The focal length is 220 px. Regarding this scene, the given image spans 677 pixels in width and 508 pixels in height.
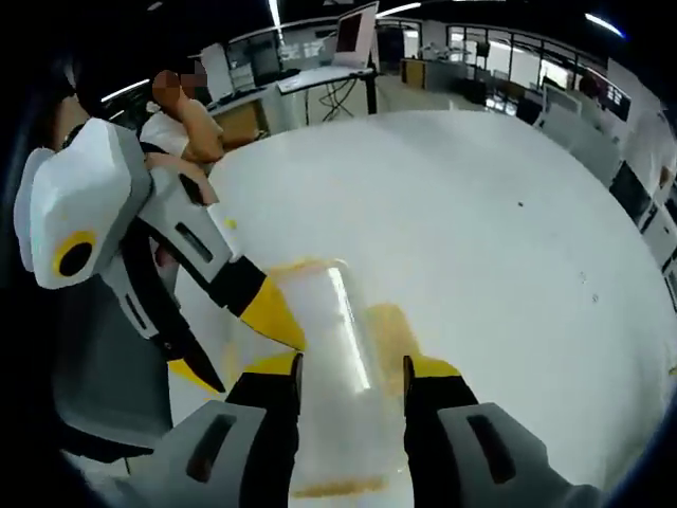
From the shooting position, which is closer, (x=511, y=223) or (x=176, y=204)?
(x=176, y=204)

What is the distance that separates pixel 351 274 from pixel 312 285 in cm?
4.6

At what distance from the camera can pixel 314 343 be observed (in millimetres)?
212

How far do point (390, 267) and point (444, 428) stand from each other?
0.214m

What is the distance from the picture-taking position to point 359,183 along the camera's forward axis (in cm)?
35.9

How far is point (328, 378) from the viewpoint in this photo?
0.190 meters

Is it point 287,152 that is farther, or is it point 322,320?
point 287,152

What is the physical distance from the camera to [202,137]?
0.479 meters

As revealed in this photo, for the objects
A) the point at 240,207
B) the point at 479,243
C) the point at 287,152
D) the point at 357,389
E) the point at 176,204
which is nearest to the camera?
the point at 176,204

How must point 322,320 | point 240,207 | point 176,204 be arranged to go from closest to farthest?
point 176,204 → point 322,320 → point 240,207

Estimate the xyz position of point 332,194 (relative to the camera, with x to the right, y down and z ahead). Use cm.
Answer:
(-2.3, -10.1, 34.9)

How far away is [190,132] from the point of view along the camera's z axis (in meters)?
0.447

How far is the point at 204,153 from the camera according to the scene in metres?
0.499

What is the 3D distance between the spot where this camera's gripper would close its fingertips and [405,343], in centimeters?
9.1

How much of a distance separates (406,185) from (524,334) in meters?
0.279

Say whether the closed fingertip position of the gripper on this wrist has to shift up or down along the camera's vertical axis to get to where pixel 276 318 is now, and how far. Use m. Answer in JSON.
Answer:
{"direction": "up", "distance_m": 0.022}

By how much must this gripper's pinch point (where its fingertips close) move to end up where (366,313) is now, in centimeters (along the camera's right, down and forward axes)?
(0.9, 0.2, 9.7)

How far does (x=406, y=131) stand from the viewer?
1.590ft

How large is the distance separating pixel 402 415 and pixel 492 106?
4.867 meters

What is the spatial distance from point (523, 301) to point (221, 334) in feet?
1.184

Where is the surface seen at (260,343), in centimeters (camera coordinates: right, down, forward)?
(-9.2, 9.2, 21.6)

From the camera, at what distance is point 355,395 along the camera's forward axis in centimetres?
17.7

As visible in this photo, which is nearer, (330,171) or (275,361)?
(275,361)

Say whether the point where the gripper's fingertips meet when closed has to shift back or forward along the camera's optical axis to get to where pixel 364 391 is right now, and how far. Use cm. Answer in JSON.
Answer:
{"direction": "forward", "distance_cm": 5.2}

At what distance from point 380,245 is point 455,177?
0.699 ft

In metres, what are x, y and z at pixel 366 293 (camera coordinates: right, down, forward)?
(0.021, 0.039, 0.239)

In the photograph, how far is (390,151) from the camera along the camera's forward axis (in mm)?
419
